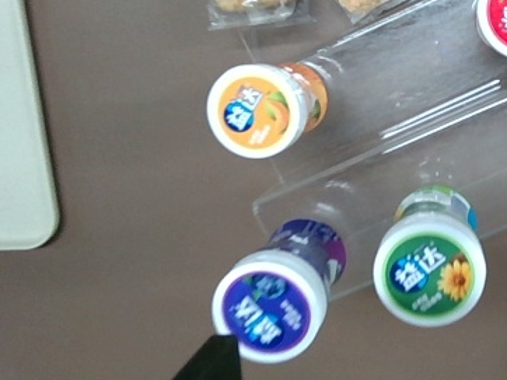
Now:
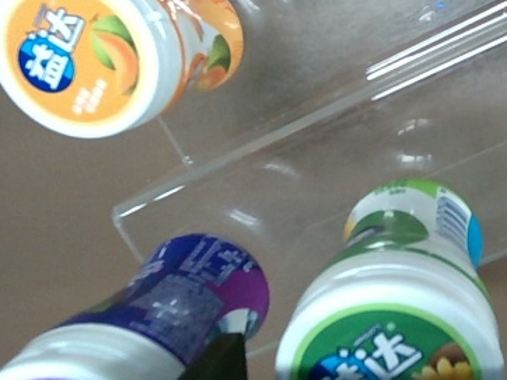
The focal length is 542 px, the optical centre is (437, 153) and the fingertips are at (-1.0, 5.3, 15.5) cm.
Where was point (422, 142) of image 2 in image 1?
[441, 165]
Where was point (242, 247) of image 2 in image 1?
[332, 227]
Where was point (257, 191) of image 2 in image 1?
[341, 193]
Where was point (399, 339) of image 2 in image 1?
[435, 250]
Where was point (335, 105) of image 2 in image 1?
[390, 143]
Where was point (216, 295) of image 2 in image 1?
[323, 249]
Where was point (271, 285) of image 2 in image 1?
[347, 251]
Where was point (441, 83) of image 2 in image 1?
[454, 130]
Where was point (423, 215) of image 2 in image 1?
[443, 202]
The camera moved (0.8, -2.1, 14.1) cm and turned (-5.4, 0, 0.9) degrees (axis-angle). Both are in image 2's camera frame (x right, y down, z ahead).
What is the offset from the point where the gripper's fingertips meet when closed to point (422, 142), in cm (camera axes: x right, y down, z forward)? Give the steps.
Same point in image 1: (441, 165)
Lens distortion: small
Without the rotation = (441, 165) rotated by (5.4, 0, -0.9) degrees = (441, 114)
Disparity in y = 114 - 142 = -28 px
Pixels from centre = 114 - 153 = -39 px
Depth = (focal length * move down - pixels from centre * move ahead) / disparity = (542 * (-2.1) - (-39) * 14.1) / (-28) = (-1138.2 - (-549.9)) / (-28) = -588.3 / (-28) = 21.0 cm
Right of the camera = (x - centre x) * depth / focal length = (422 - 437) * 21.0 / 542 = -0.6 cm
Down from the camera = (y - centre y) * depth / focal length = (142 - 153) * 21.0 / 542 = -0.4 cm
From the fingertips = (right, down, depth) - fingertips = (-0.6, -0.4, 21.0) - (-1.0, 5.3, 15.5) = (0.4, -5.7, 5.5) cm
Between the fingers? no
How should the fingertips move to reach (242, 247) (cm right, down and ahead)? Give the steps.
Same point in image 1: (332, 227)
Lens distortion: small
Without the rotation = (332, 227) rotated by (5.4, 0, -0.9) degrees = (334, 177)
Disparity in x = 334 - 242 = 92 px
Pixels from centre = 334 - 437 = -103 px
Depth = (focal length * move right - pixels from centre * move ahead) / disparity = (542 * 0.8 - (-103) * 14.1) / 92 = (433.6 - (-1452.3)) / 92 = 1885.9 / 92 = 20.5 cm
Right of the camera = (x - centre x) * depth / focal length = (242 - 437) * 20.5 / 542 = -7.4 cm
Down from the camera = (y - centre y) * depth / focal length = (247 - 153) * 20.5 / 542 = 3.6 cm
From the fingertips = (right, down, depth) - fingertips = (-7.4, 3.6, 20.5) - (-1.0, 5.3, 15.5) = (-6.4, -1.7, 5.0) cm
Between the fingers? no
